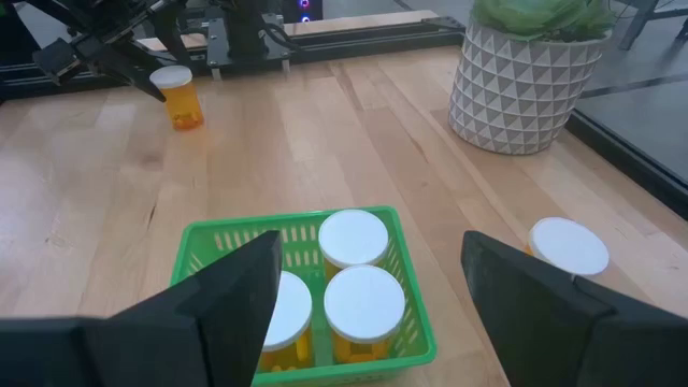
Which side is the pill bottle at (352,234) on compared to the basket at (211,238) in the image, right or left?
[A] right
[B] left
[A] right
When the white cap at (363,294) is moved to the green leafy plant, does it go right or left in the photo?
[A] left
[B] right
[B] right
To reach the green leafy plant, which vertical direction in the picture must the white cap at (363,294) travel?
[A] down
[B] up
[B] up
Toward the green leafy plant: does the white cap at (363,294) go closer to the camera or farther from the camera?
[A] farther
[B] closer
[A] farther
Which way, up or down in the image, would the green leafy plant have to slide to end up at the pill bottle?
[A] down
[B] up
[A] down
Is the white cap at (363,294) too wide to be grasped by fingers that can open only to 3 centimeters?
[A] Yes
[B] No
[A] Yes
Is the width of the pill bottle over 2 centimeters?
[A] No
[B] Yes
[B] Yes
